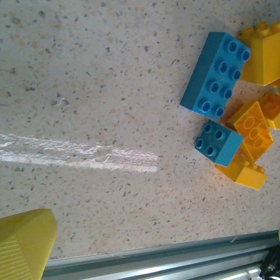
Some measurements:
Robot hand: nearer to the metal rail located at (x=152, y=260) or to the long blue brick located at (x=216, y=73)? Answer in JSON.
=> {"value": "long blue brick"}
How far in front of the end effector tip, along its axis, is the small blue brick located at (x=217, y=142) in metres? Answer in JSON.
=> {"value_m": 0.111}
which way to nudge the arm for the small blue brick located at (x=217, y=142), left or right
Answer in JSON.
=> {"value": "right"}
